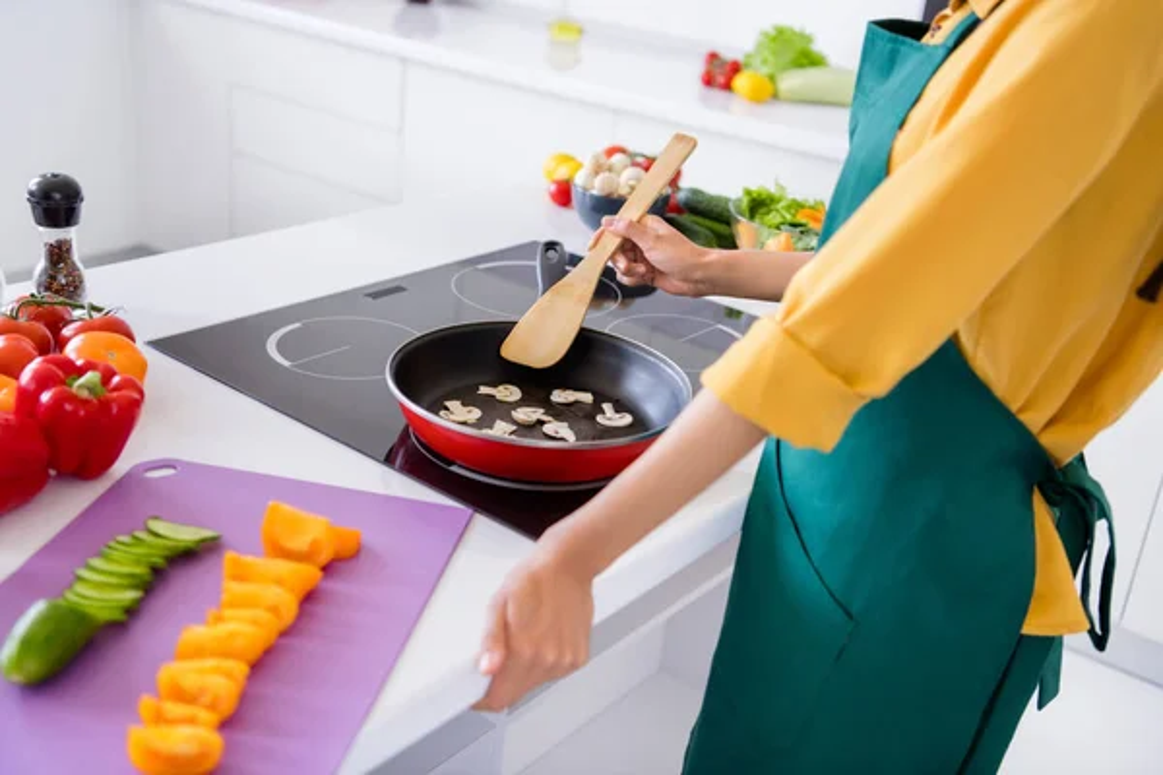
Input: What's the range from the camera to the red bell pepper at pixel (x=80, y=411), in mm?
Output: Roughly 1429 mm
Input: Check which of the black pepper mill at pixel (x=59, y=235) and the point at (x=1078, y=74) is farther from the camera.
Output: The black pepper mill at pixel (x=59, y=235)
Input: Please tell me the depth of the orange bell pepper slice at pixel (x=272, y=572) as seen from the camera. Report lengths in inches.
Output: Roughly 52.7 in
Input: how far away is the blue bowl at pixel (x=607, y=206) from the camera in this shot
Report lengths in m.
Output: Roughly 2.183 m
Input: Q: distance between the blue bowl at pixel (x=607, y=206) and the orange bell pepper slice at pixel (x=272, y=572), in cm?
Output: Roughly 94.7 cm
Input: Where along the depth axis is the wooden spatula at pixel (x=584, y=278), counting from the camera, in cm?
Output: Roughly 171.6 cm
